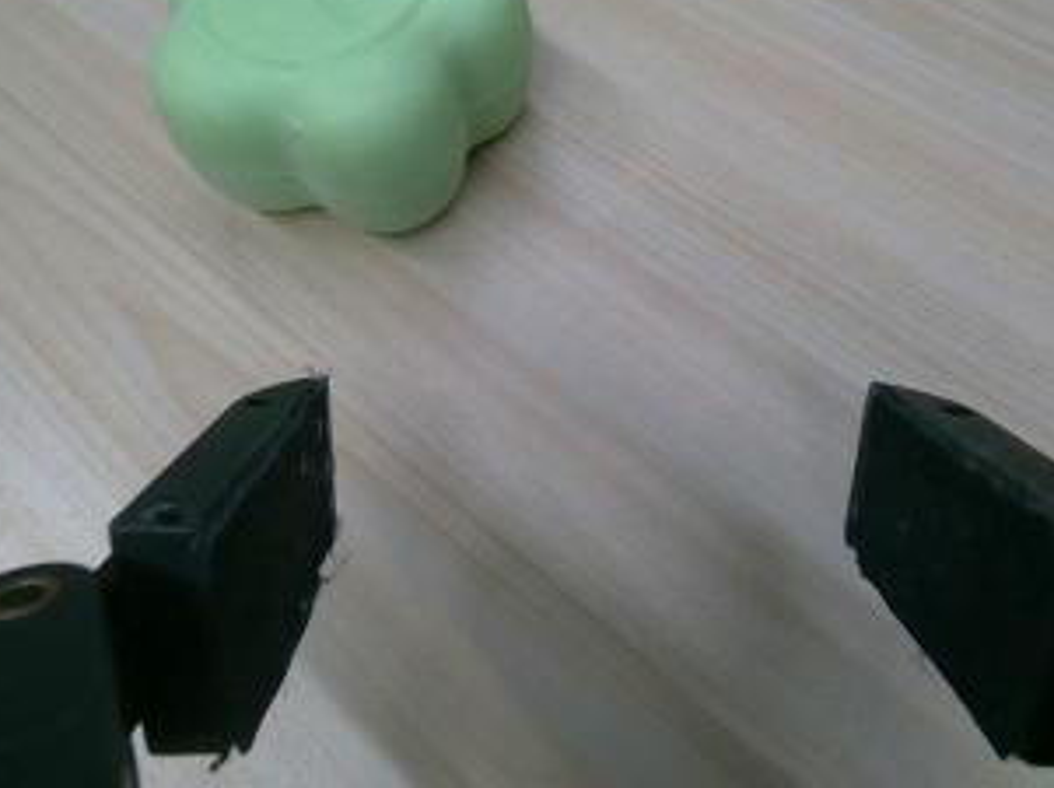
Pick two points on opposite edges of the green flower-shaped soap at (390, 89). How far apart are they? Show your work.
Physical size ~ 6.2 cm
Edge pixels: (155, 89), (527, 89)
Apparent size = 527 - 155 = 372 px
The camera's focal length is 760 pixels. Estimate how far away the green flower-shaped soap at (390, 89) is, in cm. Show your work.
Depth = focal length * physical size / apparent size = 760 * 6.2 / 372 = 12.7 cm
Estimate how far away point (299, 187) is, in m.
0.132
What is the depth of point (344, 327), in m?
0.140
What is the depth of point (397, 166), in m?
0.121
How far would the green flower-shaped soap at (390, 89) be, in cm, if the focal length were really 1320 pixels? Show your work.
Depth = focal length * physical size / apparent size = 1320 * 6.2 / 372 = 22.0 cm
